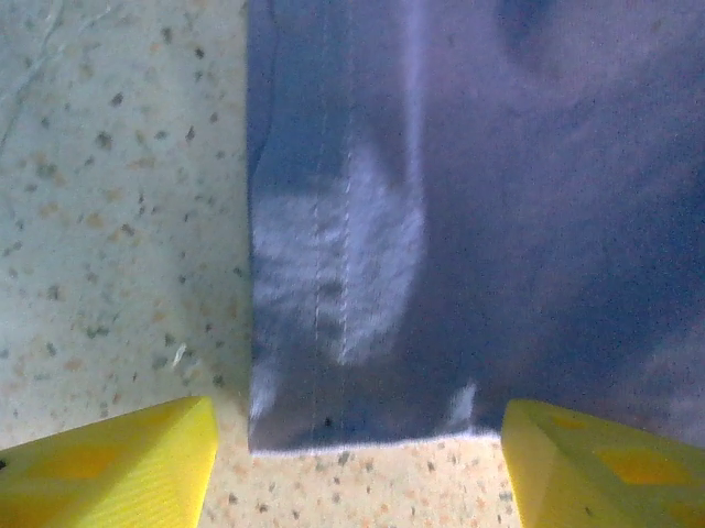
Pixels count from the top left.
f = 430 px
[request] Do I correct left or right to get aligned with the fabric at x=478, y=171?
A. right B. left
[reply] A
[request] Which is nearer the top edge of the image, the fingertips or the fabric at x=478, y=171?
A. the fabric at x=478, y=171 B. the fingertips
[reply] A
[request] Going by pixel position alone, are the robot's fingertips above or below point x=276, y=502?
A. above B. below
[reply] A
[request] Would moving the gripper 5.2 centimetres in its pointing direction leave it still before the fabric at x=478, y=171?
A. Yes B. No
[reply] B
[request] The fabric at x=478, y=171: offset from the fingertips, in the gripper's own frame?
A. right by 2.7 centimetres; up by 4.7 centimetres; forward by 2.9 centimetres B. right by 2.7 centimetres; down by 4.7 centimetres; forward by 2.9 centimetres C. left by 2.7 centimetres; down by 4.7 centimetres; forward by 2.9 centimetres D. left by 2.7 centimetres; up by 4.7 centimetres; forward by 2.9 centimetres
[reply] A
